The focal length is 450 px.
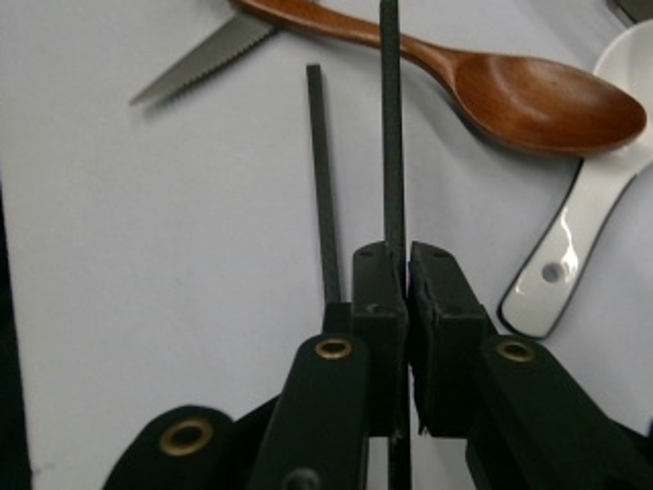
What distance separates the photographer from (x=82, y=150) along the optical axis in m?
0.179

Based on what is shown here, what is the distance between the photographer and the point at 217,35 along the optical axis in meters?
0.194

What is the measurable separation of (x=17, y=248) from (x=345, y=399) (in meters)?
0.153

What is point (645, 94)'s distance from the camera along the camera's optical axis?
0.160 meters

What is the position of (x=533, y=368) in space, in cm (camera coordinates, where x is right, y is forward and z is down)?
(3.0, 6.2, 1.8)

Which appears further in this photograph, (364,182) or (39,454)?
(364,182)

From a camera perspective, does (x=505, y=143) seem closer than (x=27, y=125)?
Yes

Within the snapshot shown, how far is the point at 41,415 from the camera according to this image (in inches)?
5.31

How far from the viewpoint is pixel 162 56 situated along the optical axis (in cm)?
20.0

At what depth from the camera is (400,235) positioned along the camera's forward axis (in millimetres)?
101

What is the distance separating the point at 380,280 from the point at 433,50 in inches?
4.67

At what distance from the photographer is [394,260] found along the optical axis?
0.315 ft

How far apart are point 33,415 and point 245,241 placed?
0.263 feet

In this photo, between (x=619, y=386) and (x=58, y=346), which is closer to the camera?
(x=619, y=386)

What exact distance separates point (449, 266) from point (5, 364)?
0.225 meters

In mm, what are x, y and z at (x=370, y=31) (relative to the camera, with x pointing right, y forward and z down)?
(18, 175, -85)

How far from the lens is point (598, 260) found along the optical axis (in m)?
0.142
